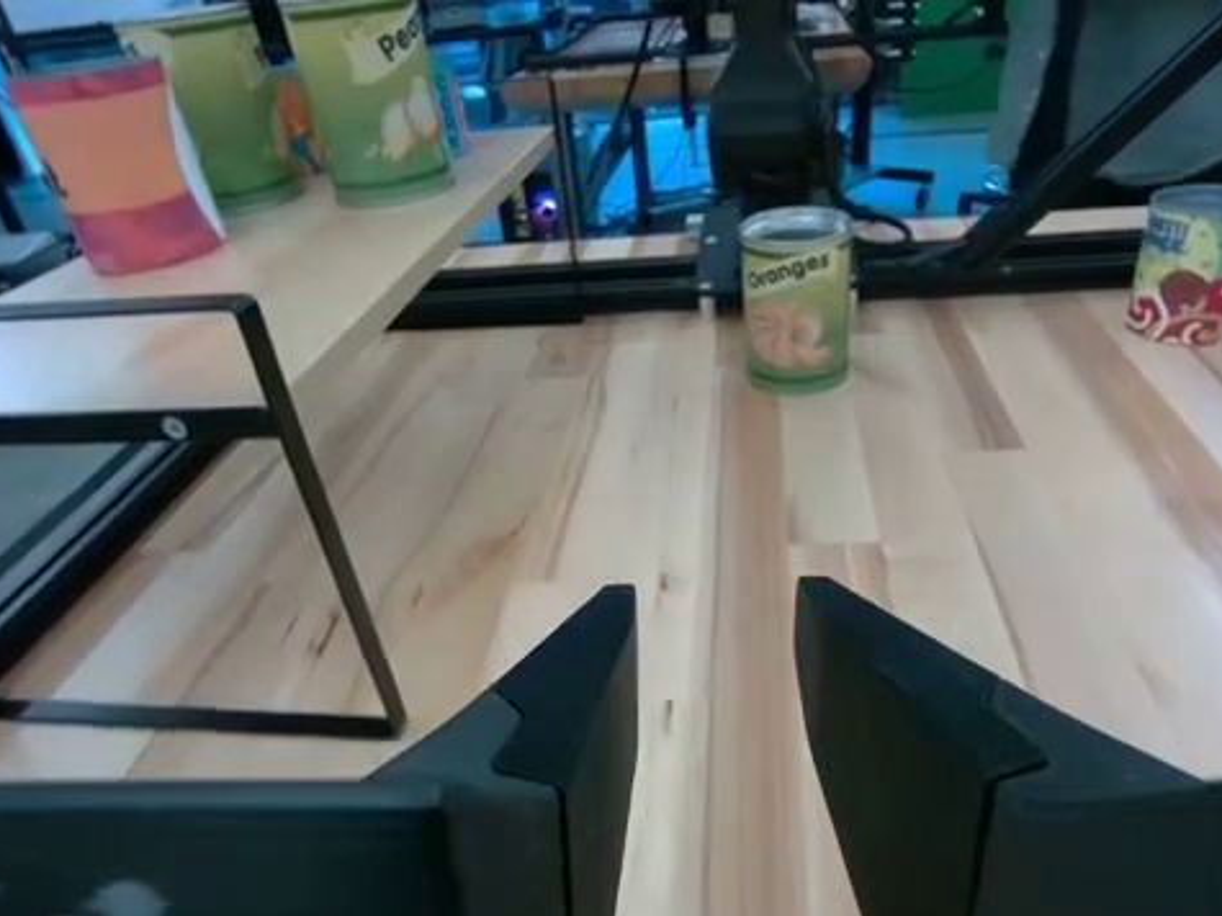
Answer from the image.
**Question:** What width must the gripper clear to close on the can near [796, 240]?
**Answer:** about 6.3 centimetres

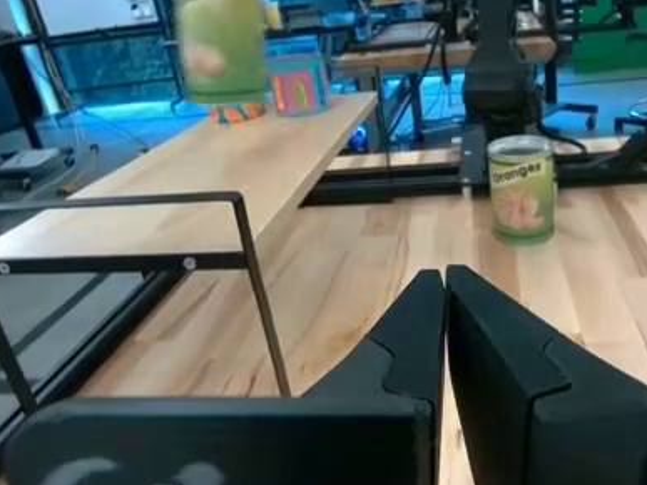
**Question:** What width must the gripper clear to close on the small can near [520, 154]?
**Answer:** about 6.6 centimetres

